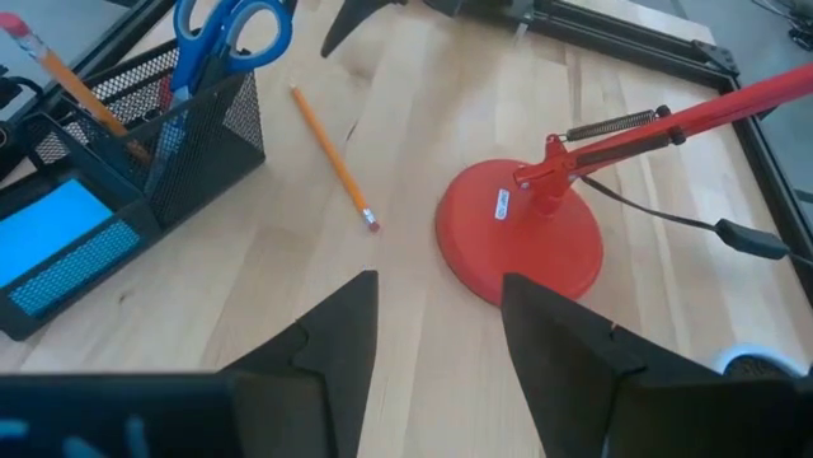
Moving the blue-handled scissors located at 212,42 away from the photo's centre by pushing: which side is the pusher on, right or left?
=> right
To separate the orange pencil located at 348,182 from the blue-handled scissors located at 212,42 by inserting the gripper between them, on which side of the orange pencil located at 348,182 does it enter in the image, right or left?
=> left
